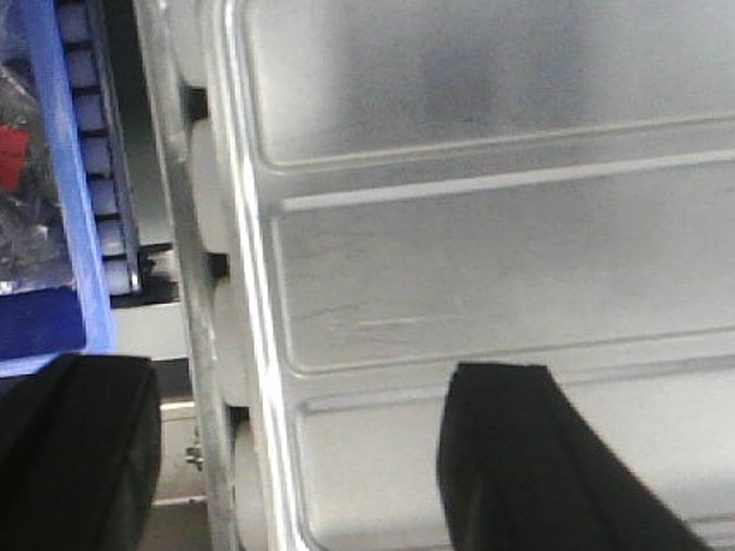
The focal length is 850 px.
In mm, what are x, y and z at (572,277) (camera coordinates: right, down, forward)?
(41, 0, 178)

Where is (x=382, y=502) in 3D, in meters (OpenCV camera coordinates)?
(0.003, 0.050, 0.192)

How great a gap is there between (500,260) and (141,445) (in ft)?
0.314

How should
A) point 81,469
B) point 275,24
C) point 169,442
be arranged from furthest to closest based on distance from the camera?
point 169,442, point 275,24, point 81,469

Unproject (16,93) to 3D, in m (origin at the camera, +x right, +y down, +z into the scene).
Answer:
(-0.289, -0.150, 0.673)

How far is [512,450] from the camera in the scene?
95 mm

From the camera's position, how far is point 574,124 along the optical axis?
6.59 inches

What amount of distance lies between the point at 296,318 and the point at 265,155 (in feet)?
0.115

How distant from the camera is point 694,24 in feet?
0.533

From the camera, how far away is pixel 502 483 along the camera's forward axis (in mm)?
90

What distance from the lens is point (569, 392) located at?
0.616 feet

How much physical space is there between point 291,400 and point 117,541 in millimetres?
97

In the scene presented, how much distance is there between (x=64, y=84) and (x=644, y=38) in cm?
49.8

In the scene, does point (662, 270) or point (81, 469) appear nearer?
point (81, 469)

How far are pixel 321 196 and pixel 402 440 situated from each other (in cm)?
5.8

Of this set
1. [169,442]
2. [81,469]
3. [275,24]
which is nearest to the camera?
[81,469]

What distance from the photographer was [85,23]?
0.615 metres

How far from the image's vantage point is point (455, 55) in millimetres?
160

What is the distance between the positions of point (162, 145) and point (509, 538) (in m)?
0.127

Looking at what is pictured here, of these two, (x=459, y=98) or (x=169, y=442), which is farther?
(x=169, y=442)

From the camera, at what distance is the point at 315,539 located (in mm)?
191

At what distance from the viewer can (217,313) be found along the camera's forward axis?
0.184 meters
